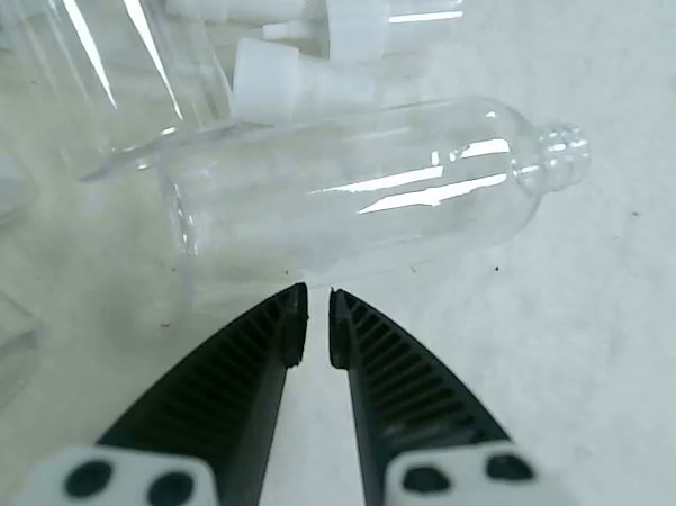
Query: Is point (183, 373) nearer the camera than point (33, 30) is?
Result: Yes.
Query: Is point (208, 318) nearer the camera than point (190, 401) is?
Result: No.
Query: How far off is point (640, 487) from whoever took this picture? (Unit: cm)
Result: 17.8 cm.
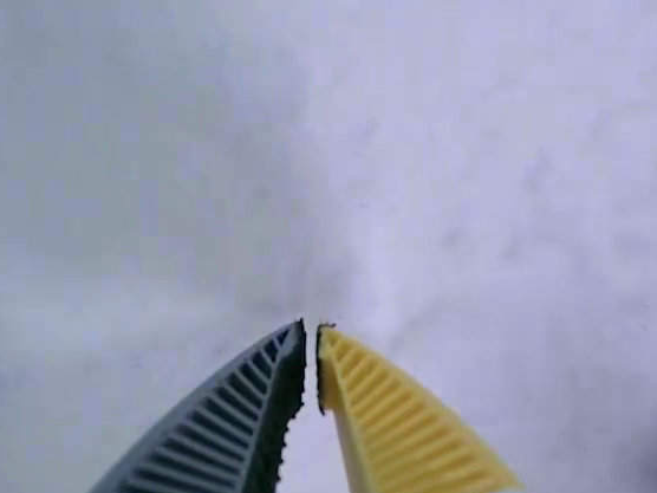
Query: How far off is the worktop at pixel (500, 149) from whoever took this picture? (Unit: cm)
Result: 12.9 cm.
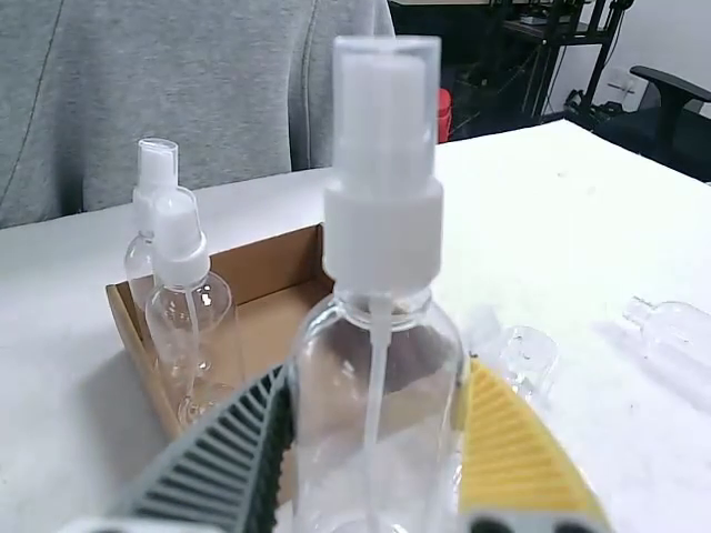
Query: How far off is point (71, 502) from whoever took this picture? (Unit: cm)
Result: 26.6 cm.
